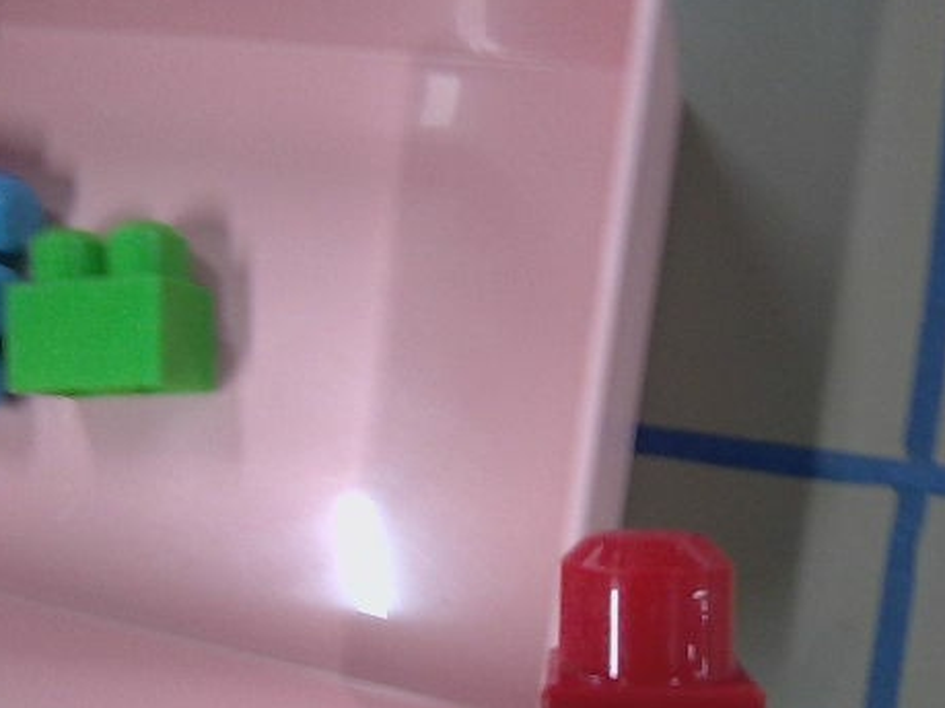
From the image, the width of the green block is estimated at 71 mm.
